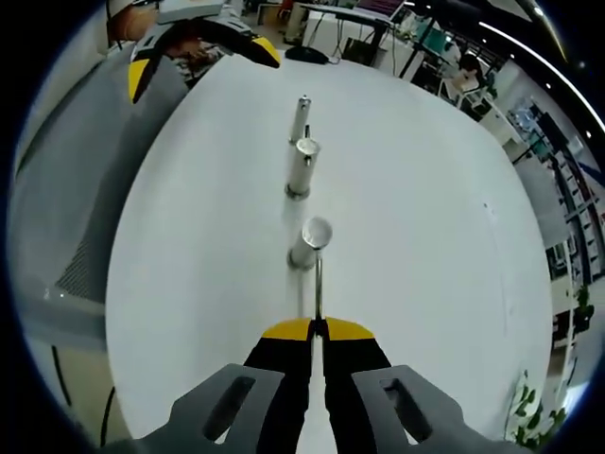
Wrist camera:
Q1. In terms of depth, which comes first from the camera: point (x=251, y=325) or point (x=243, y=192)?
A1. point (x=251, y=325)

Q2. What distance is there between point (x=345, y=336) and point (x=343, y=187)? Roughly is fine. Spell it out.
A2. seven inches

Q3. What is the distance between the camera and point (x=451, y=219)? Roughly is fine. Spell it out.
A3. ten inches

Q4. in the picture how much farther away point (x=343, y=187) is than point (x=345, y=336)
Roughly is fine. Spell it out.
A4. five inches

